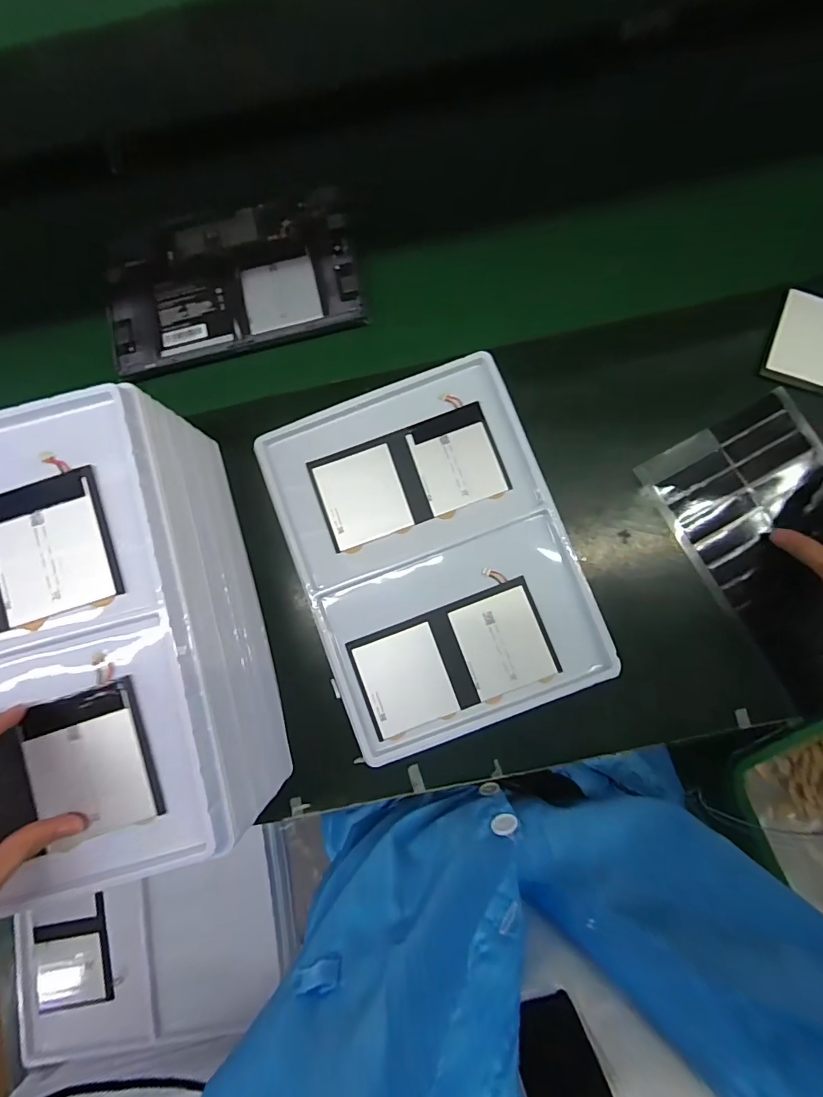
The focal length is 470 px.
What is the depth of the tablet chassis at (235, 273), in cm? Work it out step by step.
Edges: (106, 313), (353, 251)
Real span: about 26.0 cm
Apparent span = sqrt((353 - 106)^2 + (313 - 251)^2) = 255 px
Depth = focal length * real span / apparent span = 470 * 26.0 / 255 = 47.9 cm
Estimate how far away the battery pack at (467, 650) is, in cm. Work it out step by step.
Edges: (362, 693), (543, 624)
Real span: about 17.7 cm
Apparent span = sqrt((543 - 362)^2 + (693 - 624)^2) = 194 px
Depth = focal length * real span / apparent span = 470 * 17.7 / 194 = 42.9 cm
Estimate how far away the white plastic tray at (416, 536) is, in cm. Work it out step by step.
Edges: (370, 391), (497, 724)
Real span: about 33.1 cm
Apparent span = sqrt((497 - 370)^2 + (724 - 391)^2) = 356 px
Depth = focal length * real span / apparent span = 470 * 33.1 / 356 = 43.7 cm
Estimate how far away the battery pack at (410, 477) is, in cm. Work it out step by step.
Edges: (322, 512), (496, 446)
Real span: about 17.7 cm
Apparent span = sqrt((496 - 322)^2 + (512 - 446)^2) = 186 px
Depth = focal length * real span / apparent span = 470 * 17.7 / 186 = 44.7 cm
